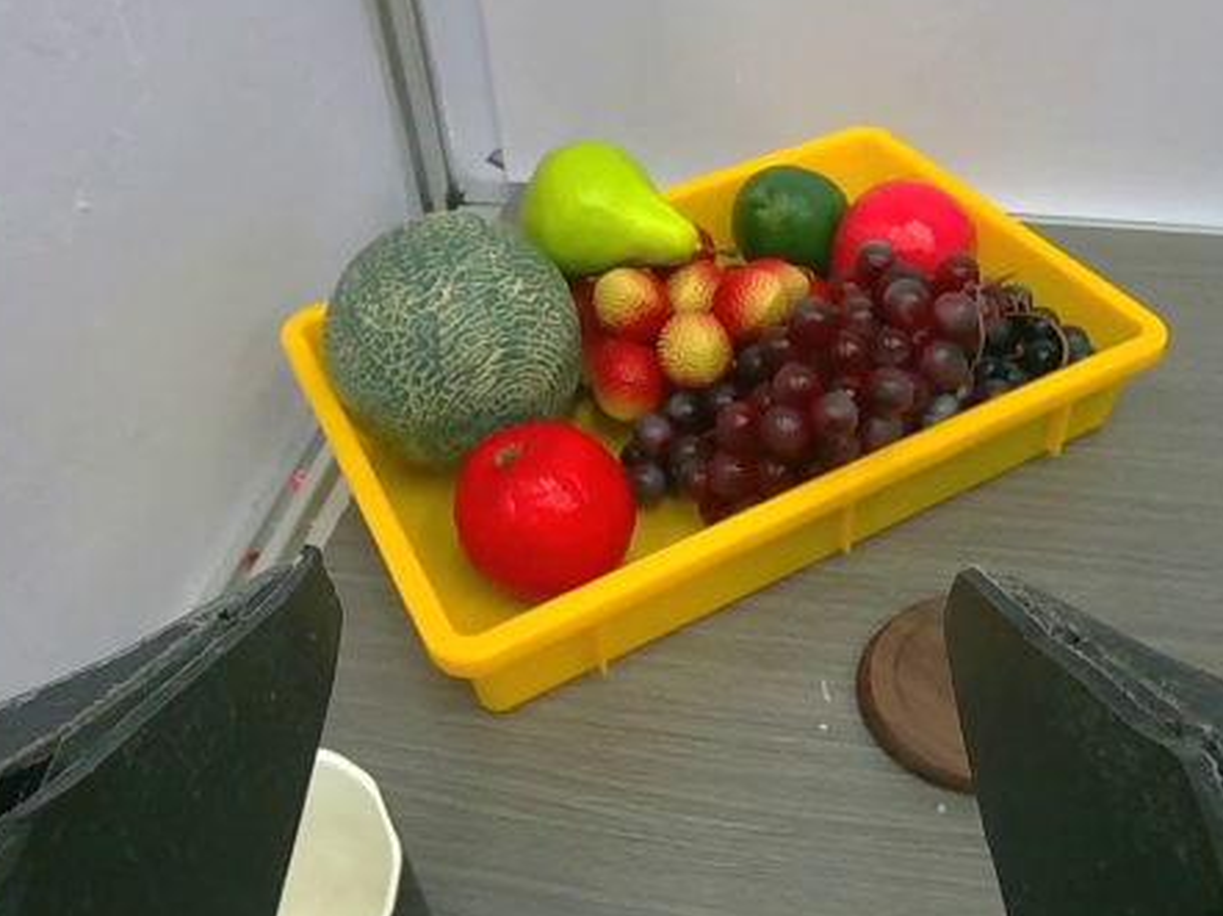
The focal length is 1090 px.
Query: Jaw opening for the netted green melon?
Result: Approx. 11.4 cm.
Query: What distance is the round brown coaster from the camera at?
Result: Approx. 43.7 cm.
Query: How much distance lies between the round brown coaster at pixel 906,682 and the netted green melon at pixel 452,319, point to point?
Result: Approx. 24.2 cm.
